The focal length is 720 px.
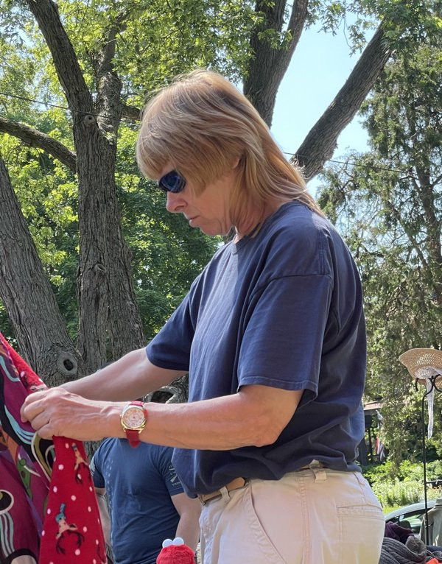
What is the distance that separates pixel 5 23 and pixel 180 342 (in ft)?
26.2

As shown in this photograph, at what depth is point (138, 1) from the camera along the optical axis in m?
7.87

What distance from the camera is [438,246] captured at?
1716 centimetres

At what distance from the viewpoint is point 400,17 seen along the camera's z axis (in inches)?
310

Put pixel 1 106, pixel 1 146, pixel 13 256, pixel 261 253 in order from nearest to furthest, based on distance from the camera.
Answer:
pixel 261 253, pixel 13 256, pixel 1 146, pixel 1 106

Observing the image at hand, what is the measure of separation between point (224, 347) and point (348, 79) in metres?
7.61

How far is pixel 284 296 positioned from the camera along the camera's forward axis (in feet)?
4.97

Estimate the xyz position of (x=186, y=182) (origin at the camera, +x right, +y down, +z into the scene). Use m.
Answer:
(-0.08, -0.24, 1.76)

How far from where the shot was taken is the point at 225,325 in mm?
1679

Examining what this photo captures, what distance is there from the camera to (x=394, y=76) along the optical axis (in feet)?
58.4

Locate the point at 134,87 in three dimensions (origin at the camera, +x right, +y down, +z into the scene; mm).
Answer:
(-1155, -2591, 9555)

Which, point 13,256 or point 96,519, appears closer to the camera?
point 96,519

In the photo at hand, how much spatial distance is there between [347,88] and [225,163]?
7266 millimetres

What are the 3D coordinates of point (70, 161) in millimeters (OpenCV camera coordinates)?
(-1817, -1453, 8633)

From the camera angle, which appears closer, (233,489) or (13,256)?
(233,489)

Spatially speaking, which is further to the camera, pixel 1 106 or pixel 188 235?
pixel 188 235

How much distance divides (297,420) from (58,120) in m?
12.4

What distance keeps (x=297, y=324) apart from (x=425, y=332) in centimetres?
1561

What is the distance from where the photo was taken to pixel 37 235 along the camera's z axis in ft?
38.6

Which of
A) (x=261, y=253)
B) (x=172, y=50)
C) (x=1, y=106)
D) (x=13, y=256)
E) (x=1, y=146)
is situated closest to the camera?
(x=261, y=253)

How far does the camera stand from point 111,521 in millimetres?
3762

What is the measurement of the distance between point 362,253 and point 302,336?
16.0m

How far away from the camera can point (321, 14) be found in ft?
29.6
